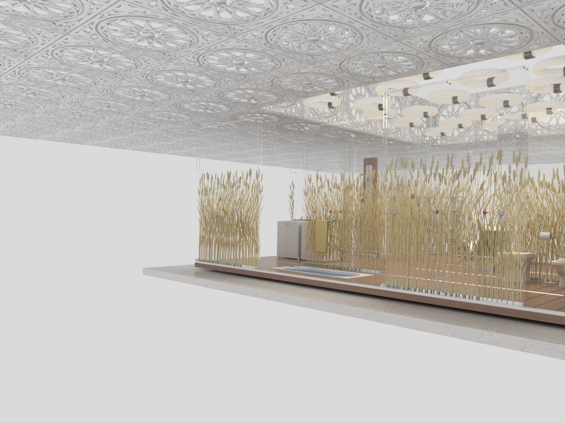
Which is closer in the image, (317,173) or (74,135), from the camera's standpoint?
(317,173)

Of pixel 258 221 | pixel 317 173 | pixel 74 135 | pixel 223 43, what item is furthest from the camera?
pixel 74 135

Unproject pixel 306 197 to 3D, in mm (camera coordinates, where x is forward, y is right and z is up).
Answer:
(9188, 451, 264)

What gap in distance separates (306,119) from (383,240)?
12.6 ft

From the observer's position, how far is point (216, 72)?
643cm

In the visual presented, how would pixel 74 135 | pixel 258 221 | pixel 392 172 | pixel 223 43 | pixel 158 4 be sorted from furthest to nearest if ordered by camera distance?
pixel 74 135
pixel 258 221
pixel 392 172
pixel 223 43
pixel 158 4

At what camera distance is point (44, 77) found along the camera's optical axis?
6803 millimetres

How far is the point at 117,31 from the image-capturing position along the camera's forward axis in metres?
5.02

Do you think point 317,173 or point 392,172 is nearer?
point 392,172

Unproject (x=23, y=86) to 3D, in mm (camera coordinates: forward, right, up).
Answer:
(7312, -3871, 1876)

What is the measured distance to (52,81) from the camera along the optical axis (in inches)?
277

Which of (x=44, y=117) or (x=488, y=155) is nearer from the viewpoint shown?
(x=488, y=155)

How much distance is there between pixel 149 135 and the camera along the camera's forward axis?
11865 millimetres

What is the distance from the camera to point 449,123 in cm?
587

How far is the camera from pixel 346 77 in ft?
21.5

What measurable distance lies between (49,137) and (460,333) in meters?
11.3

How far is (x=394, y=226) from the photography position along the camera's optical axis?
6384mm

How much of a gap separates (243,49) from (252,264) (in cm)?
395

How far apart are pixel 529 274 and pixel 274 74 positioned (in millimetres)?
4911

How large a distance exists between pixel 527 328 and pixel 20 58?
21.4 ft

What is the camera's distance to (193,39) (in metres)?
5.19

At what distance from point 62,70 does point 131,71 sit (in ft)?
3.03

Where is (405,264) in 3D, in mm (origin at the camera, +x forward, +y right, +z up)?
(6259, 1570, -674)
